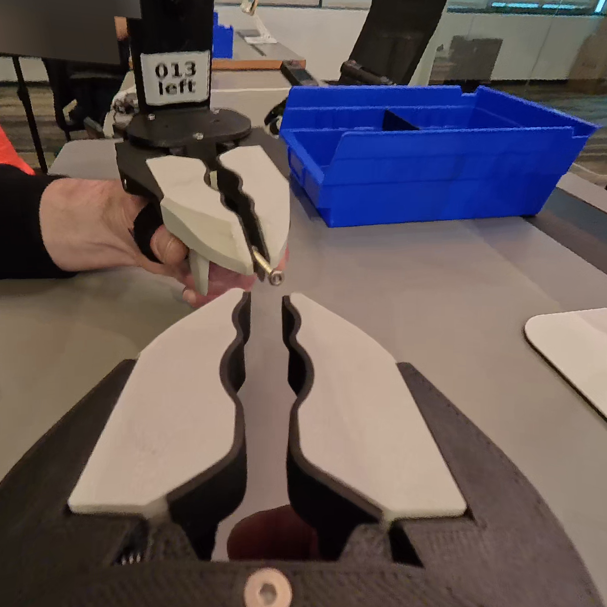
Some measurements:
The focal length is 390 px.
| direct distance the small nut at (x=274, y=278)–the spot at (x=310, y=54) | 5213 millimeters |
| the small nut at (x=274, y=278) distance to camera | 158 millimeters |
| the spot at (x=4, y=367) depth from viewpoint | 247 millimeters |
